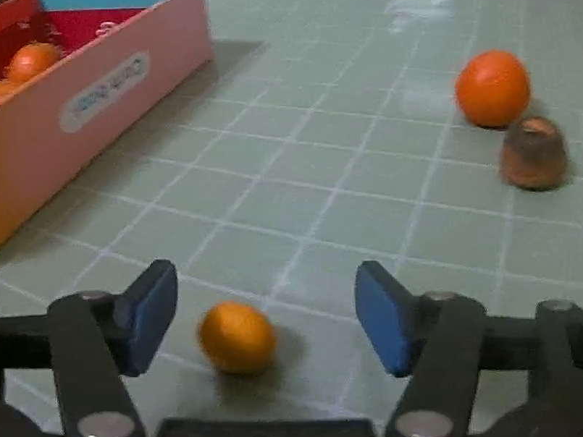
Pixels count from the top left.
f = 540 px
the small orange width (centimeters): 2.2
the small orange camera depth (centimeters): 14.0
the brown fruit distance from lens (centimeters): 19.2
